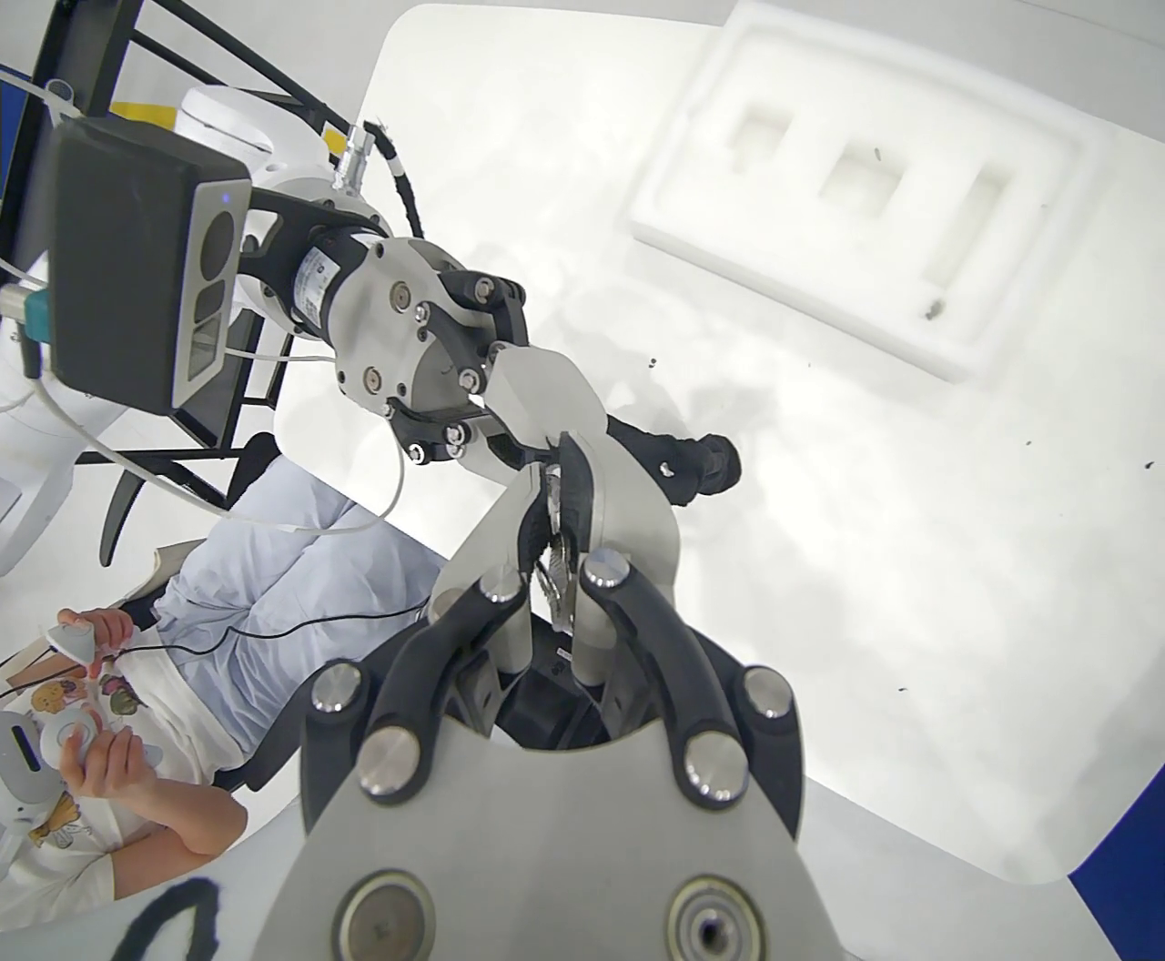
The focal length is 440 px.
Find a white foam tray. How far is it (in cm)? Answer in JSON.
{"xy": [864, 199], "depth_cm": 32.1}
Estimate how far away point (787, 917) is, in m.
0.042
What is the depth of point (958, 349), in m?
0.299
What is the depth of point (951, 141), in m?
0.294
